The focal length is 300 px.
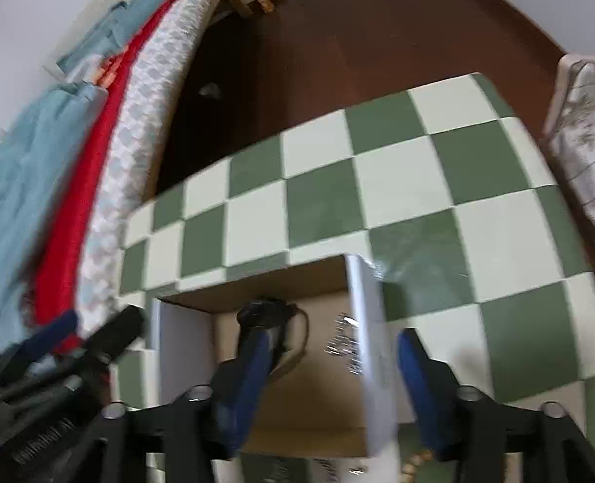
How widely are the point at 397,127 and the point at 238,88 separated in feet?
3.97

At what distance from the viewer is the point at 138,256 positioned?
40.0 cm

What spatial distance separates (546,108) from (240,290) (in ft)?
3.11

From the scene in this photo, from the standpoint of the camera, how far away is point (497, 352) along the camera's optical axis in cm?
16.9

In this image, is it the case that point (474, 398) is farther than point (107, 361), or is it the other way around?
point (107, 361)

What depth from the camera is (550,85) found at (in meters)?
0.60

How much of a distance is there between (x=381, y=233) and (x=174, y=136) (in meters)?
1.41

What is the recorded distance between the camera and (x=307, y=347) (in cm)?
23.9

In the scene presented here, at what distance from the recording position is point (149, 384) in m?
0.32

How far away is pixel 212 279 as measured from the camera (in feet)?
1.03

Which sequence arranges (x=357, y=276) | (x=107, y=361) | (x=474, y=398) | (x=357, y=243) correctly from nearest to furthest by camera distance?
(x=474, y=398) → (x=107, y=361) → (x=357, y=276) → (x=357, y=243)

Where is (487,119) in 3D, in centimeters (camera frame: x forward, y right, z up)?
(22.9, 17.6, 12.0)

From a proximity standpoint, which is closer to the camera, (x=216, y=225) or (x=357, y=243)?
(x=357, y=243)

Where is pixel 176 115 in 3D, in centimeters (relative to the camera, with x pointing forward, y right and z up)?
(144.5, -66.7, 68.0)

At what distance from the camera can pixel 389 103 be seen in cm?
28.6

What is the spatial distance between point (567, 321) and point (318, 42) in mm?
1372

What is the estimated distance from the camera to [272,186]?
0.32 meters

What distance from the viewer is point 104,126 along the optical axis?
1.993ft

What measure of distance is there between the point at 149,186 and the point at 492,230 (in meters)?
0.63

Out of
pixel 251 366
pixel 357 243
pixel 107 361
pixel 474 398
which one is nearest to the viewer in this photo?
pixel 474 398

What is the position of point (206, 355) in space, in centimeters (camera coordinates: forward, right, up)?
(27.1, -9.1, -10.9)

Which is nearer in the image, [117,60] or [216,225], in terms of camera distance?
[216,225]

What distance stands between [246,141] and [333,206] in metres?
0.89
